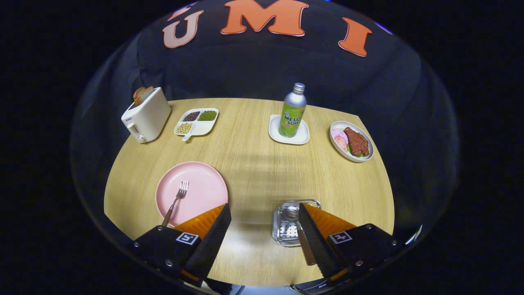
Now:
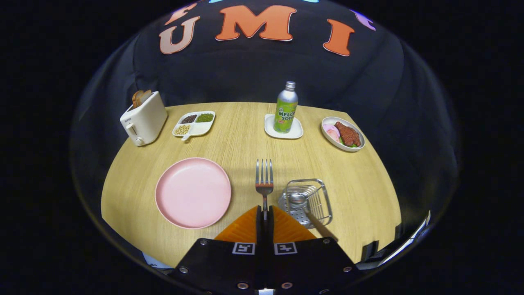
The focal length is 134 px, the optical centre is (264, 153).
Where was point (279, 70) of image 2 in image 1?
[288, 66]
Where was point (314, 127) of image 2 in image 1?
[322, 131]
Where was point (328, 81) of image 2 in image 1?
[341, 82]
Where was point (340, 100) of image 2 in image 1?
[352, 102]
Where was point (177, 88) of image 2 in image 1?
[183, 82]
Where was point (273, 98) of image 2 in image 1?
[280, 96]
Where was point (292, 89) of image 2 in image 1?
[300, 92]
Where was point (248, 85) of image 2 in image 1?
[256, 81]
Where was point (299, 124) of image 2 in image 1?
[306, 128]
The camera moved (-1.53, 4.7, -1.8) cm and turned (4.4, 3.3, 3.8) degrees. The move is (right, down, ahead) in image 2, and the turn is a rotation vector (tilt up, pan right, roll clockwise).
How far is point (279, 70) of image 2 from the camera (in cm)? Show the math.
Match in image 1: (288, 66)
Lens distortion: too large to triangulate
Depth by eye ≈ 49.9 cm
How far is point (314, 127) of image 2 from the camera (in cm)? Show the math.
Match in image 1: (322, 131)
Lens distortion: too large to triangulate
Depth by eye ≈ 48.5 cm
